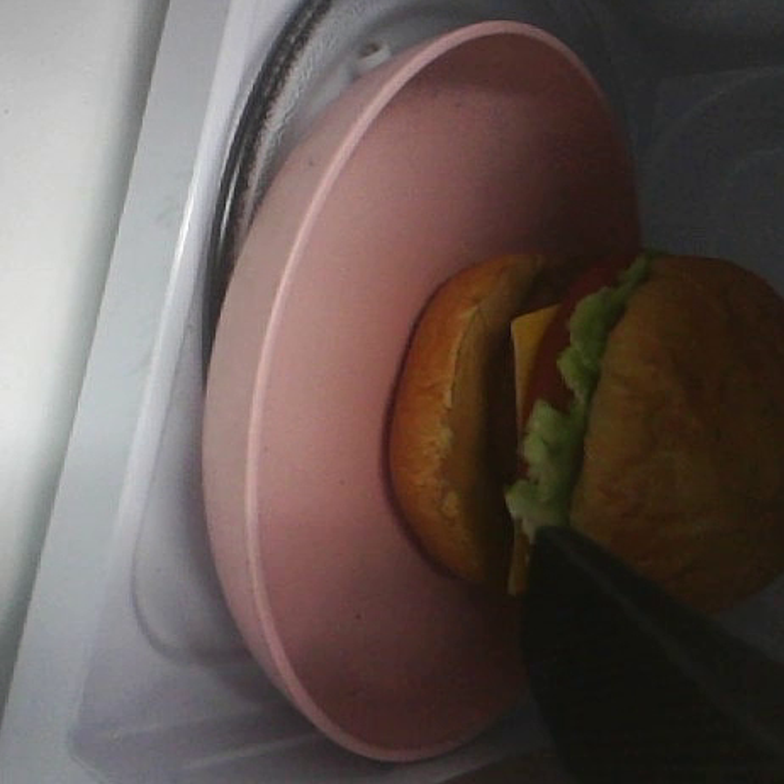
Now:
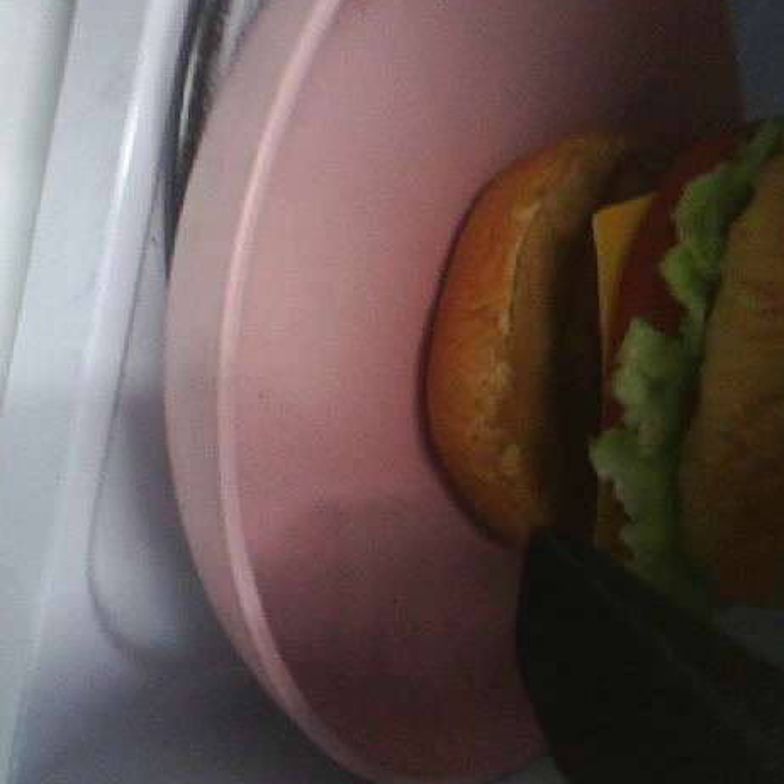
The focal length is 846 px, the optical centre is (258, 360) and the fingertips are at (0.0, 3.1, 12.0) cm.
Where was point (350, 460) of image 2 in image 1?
[333, 502]
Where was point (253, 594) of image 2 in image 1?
[265, 596]
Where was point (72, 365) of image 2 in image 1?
[126, 425]
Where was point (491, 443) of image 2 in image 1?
[436, 490]
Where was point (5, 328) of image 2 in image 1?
[69, 393]
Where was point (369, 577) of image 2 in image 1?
[341, 593]
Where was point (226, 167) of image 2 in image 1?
[253, 284]
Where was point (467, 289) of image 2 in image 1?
[421, 370]
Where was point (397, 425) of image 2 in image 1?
[367, 477]
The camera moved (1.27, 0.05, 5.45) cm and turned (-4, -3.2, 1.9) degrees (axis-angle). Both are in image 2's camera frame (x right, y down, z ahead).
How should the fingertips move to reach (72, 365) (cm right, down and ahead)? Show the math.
In image 1: (126, 425)
Lens distortion: small
Corrected for the turn = (126, 425) rotated by (4, 3.2, -1.9) degrees = (176, 369)
Disparity in x = 176 - 72 = 104 px
Pixels from centre = 176 - 258 = -82 px
Depth = (focal length × move right - pixels from centre × move ahead) / disparity = (846 × 1.27 - (-82) × 5.45) / 104 = (1074.42 - (-446.9)) / 104 = 1521.32 / 104 = 14.6 cm
Right of the camera = (x - centre x) × depth / focal length = (72 - 258) × 14.6 / 846 = -3.2 cm
Down from the camera = (y - centre y) × depth / focal length = (365 - 360) × 14.6 / 846 = 0.1 cm
Offset = (right, down, depth) - fingertips = (-3.2, 0.1, 14.6) - (0.0, 3.1, 12.0) = (-3.2, -3.0, 2.6) cm
Between the fingers? no
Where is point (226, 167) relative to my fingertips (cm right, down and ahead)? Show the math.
In image 1: (253, 284)
Lens distortion: small
Corrected for the turn = (253, 284) rotated by (4, 3.2, -1.9) degrees = (297, 223)
Disparity in x = 297 - 226 = 71 px
Pixels from centre = 297 - 258 = 39 px
Depth = (focal length × move right - pixels from centre × move ahead) / disparity = (846 × 1.27 - 39 × 5.45) / 71 = (1074.42 - 212.55) / 71 = 861.87 / 71 = 12.1 cm
Right of the camera = (x - centre x) × depth / focal length = (226 - 258) × 12.1 / 846 = -0.5 cm
Down from the camera = (y - centre y) × depth / focal length = (167 - 360) × 12.1 / 846 = -2.8 cm
Offset = (right, down, depth) - fingertips = (-0.5, -2.8, 12.1) - (0.0, 3.1, 12.0) = (-0.5, -5.9, 0.1) cm
Between the fingers? no
